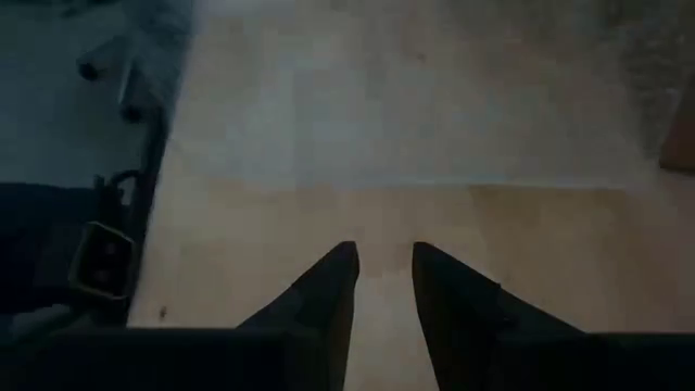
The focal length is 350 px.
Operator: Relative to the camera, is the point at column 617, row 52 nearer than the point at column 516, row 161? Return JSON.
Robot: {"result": false}
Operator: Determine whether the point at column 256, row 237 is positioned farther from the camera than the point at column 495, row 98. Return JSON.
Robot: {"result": false}
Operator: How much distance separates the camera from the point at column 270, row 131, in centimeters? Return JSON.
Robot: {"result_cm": 31.2}
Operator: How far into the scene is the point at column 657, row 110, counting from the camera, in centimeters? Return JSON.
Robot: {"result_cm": 28.6}
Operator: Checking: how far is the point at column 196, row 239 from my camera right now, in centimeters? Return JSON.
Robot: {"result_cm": 26.2}
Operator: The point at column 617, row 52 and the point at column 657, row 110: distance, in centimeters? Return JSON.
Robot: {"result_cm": 7.5}
